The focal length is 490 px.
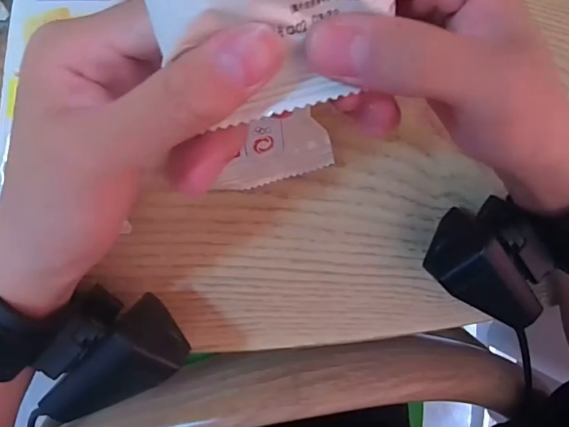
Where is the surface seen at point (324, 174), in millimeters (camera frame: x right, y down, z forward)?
(19, -17, 225)

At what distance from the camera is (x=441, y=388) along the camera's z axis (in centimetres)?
25.8

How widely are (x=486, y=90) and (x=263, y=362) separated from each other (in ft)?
0.618

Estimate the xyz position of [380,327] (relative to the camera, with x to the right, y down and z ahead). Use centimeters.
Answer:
(4.9, 5.5, 23.6)

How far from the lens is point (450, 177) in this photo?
0.234 meters

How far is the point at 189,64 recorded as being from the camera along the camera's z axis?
0.109 metres

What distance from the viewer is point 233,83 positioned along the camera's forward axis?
11.0 cm

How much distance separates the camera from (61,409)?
187 mm

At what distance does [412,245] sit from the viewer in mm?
234

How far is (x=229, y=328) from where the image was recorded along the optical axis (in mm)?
223

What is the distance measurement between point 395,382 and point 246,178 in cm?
13.6

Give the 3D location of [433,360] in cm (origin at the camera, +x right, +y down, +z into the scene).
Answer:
(8.8, 8.2, 26.4)

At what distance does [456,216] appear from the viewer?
8.21 inches

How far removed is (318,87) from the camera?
12.4 cm
